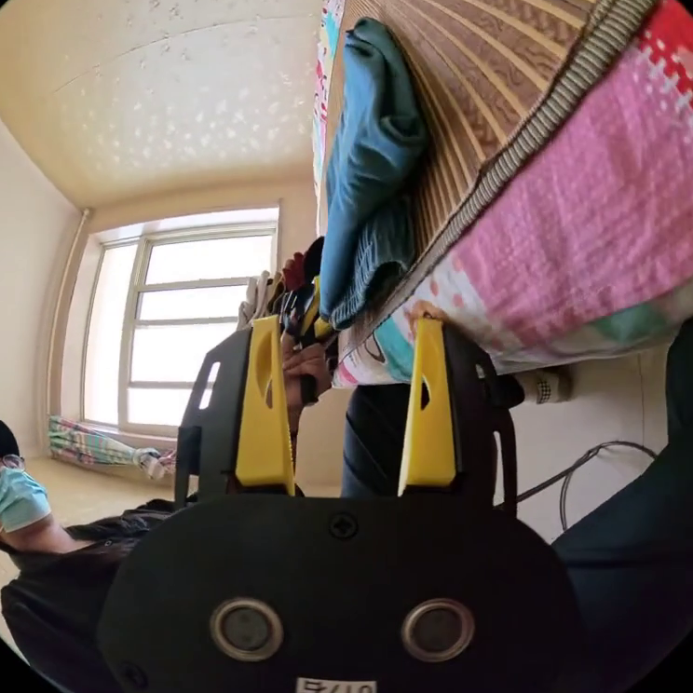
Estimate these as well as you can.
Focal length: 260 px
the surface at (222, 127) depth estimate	55.6 in
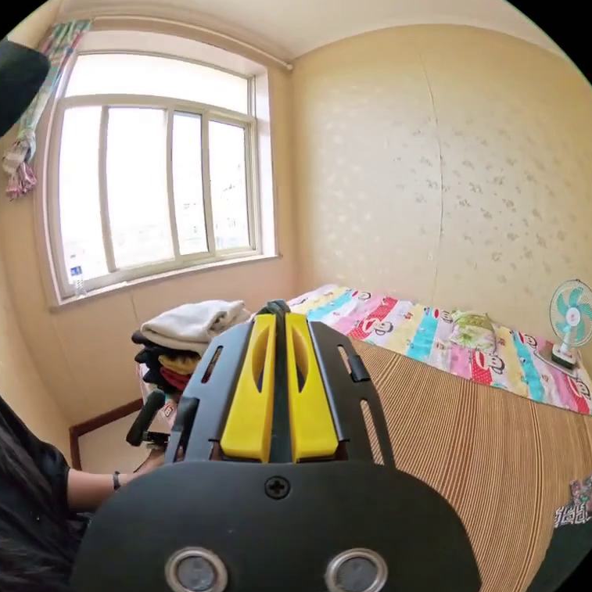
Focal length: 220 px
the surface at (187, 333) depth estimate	26.3 in
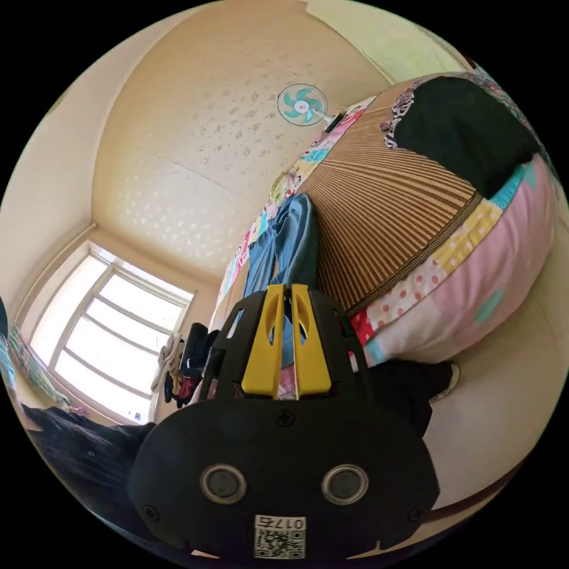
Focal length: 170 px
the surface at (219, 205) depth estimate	68.6 in
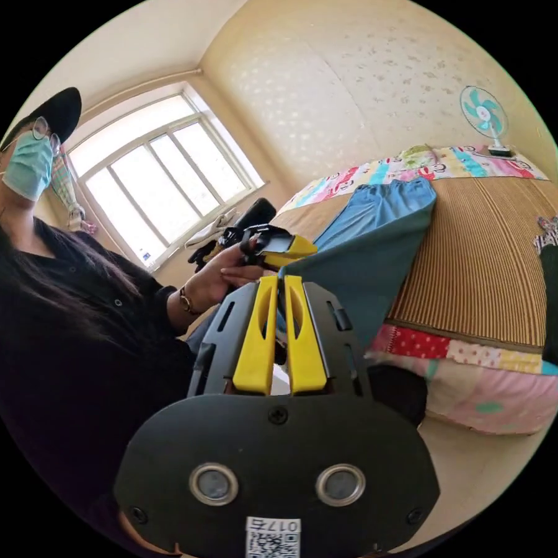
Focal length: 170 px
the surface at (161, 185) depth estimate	68.1 in
